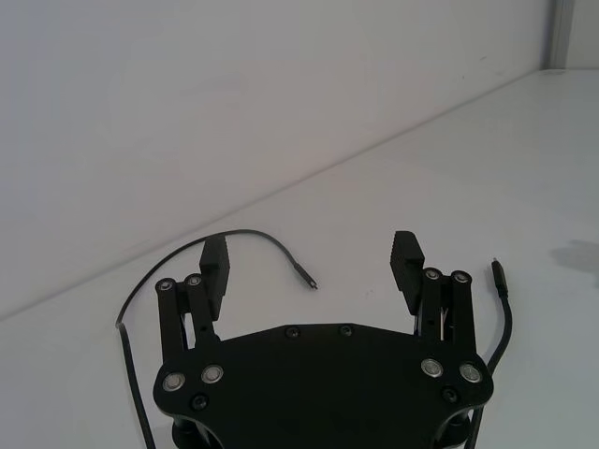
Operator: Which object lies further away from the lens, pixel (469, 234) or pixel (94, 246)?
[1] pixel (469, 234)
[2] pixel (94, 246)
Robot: 2
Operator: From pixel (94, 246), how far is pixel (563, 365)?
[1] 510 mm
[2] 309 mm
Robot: 1
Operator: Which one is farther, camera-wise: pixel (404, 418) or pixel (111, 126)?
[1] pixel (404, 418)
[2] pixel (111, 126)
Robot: 2
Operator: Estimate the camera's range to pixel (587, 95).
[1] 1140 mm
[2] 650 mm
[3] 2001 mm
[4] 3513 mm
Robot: 2
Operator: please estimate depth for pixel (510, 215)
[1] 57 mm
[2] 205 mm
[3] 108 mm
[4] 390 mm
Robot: 4
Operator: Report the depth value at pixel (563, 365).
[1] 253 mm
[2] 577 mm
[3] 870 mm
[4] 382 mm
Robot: 1
